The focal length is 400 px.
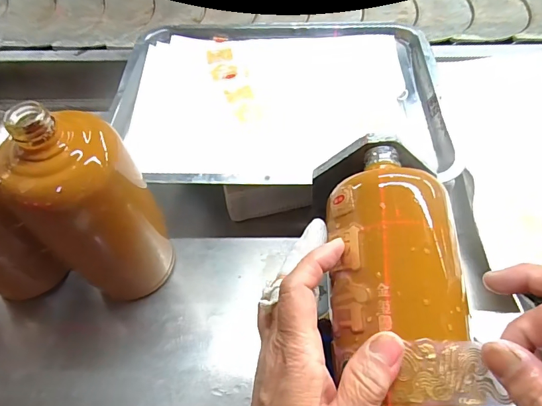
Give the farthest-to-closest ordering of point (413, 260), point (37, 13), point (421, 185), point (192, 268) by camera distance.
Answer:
point (37, 13), point (192, 268), point (421, 185), point (413, 260)

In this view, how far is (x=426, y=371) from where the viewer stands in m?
0.209

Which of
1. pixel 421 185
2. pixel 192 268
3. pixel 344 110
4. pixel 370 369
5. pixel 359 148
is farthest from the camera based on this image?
pixel 344 110

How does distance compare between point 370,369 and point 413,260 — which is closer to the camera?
point 370,369

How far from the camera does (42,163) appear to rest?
9.83 inches

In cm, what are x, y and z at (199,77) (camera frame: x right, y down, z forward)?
(-8.3, -14.5, 47.0)

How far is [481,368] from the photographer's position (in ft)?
0.686

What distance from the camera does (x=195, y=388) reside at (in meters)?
0.326

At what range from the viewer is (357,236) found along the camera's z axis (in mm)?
245

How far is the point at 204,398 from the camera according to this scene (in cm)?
32.1

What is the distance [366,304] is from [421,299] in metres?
0.029

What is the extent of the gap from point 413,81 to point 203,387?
379mm

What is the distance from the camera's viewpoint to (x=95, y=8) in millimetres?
602

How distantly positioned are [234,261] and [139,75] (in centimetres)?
24.3

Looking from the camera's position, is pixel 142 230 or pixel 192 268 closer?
pixel 142 230

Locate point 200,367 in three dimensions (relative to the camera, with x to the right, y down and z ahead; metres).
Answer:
(-0.058, 0.136, 0.336)

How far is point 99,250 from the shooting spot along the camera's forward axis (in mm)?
315

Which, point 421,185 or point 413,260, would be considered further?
point 421,185

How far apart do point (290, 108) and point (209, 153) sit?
106mm

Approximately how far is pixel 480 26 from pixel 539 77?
11.0 centimetres

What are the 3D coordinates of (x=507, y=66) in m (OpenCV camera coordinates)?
(0.295, -0.171, 0.502)

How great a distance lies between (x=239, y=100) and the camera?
44.6 centimetres

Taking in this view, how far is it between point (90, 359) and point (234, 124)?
256 millimetres
